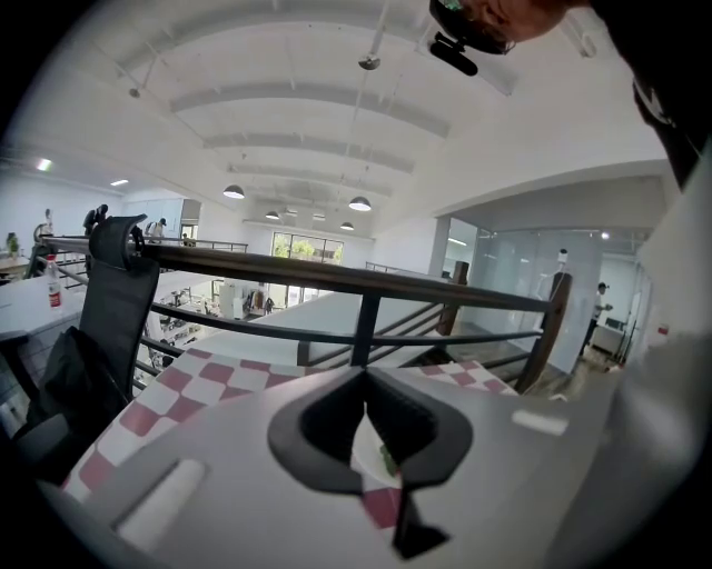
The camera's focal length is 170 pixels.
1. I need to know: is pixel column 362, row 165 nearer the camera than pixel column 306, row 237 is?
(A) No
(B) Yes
B
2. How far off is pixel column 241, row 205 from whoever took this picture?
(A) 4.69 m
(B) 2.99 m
A
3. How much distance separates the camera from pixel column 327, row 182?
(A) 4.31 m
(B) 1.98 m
A
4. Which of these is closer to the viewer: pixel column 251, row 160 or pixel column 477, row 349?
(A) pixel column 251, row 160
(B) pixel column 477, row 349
B
